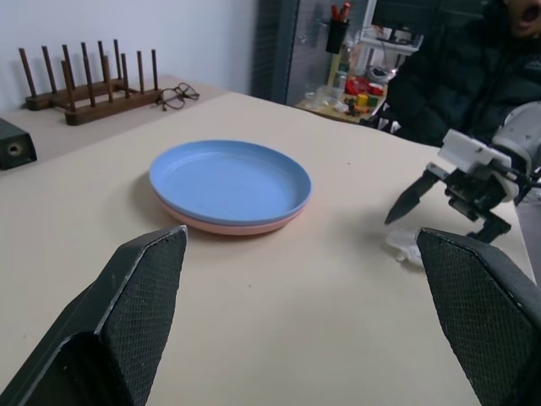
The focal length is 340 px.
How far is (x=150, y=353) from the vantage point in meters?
0.07

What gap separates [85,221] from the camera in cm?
34.2

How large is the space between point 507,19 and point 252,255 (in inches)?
43.52

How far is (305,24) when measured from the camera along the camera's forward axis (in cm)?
116.1

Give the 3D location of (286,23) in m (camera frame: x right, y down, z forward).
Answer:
(0.048, -0.610, 1.092)

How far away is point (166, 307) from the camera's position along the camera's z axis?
0.09 metres

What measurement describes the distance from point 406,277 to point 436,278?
26.3 cm

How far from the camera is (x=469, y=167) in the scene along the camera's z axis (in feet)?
1.06

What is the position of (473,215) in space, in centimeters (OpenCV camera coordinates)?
(20.6, 0.9, 33.8)

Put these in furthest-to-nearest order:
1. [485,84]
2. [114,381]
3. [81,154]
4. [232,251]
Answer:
[485,84], [81,154], [232,251], [114,381]

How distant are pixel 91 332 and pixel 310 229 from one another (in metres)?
0.33

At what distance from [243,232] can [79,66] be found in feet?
1.81

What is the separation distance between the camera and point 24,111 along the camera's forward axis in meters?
0.57

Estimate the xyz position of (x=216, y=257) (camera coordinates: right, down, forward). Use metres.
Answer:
(-0.054, 0.049, 0.321)

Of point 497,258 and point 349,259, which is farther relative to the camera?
point 349,259

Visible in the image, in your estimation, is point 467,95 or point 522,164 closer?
point 522,164

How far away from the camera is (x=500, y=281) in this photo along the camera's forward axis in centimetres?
6.8

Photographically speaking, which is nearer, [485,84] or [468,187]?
[468,187]

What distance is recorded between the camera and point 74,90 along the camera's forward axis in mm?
628

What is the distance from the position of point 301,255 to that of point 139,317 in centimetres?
27.8

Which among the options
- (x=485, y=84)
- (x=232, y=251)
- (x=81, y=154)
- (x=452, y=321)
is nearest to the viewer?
(x=452, y=321)

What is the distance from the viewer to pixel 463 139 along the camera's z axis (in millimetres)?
319
